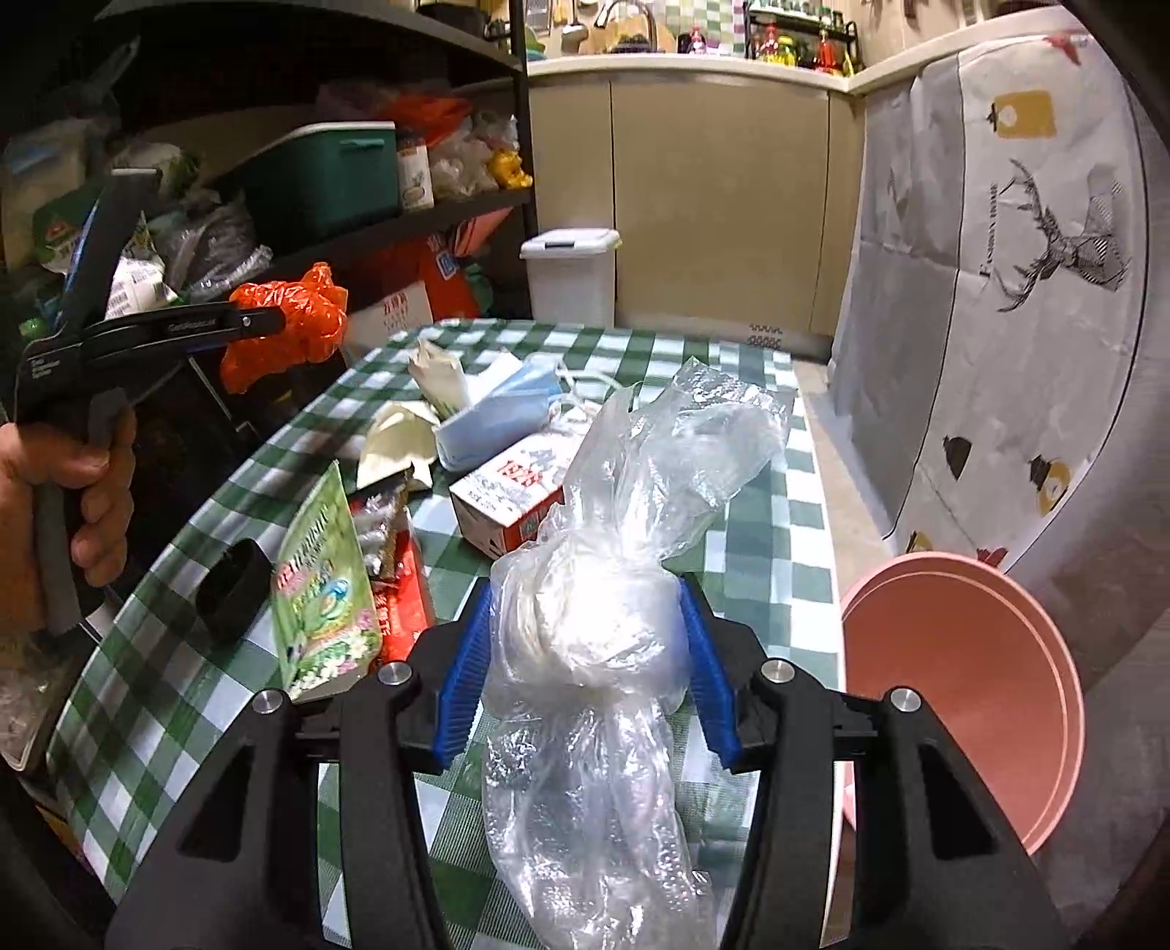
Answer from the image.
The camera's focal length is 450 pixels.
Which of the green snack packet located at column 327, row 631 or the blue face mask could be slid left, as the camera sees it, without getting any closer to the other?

The green snack packet

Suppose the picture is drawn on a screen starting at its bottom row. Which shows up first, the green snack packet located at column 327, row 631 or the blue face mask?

The green snack packet

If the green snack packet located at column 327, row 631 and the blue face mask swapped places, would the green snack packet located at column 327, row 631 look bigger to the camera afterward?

No

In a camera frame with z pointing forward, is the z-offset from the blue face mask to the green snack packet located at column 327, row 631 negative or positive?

Negative

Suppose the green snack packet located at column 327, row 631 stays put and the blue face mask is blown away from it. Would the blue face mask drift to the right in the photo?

Yes

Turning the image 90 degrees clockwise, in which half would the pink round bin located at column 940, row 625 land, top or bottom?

Bottom

